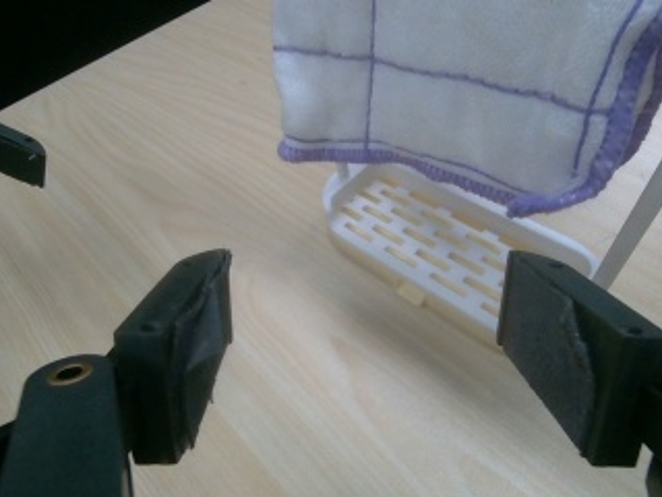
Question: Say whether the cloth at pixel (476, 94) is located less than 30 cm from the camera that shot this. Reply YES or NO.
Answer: YES.

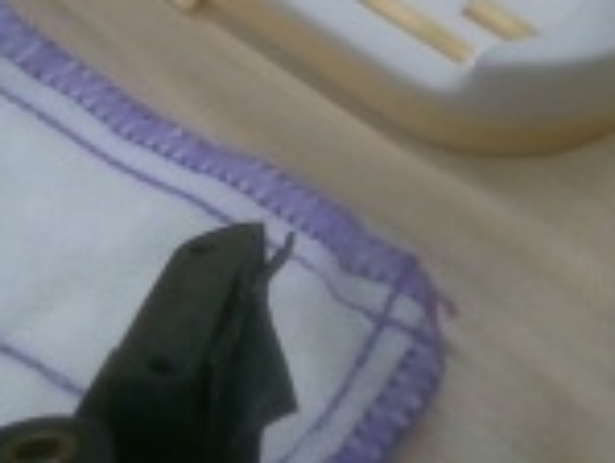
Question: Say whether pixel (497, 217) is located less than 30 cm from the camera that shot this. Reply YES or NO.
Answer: YES.

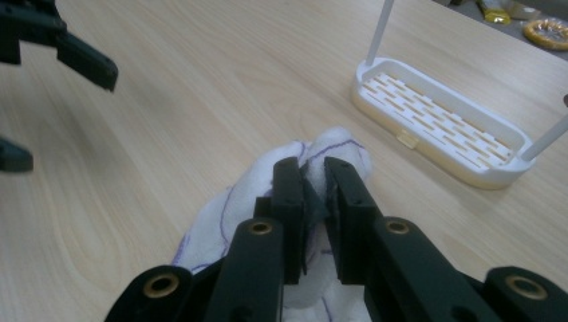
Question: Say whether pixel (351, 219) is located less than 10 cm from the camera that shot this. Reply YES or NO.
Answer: YES.

